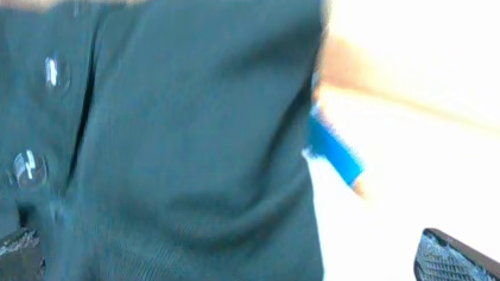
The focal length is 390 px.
- depth from camera for the black shirt seen at (162,158)
- about 133 mm
- Which direction, left or right, aligns the end effector with the black shirt seen at (162,158)?
- left
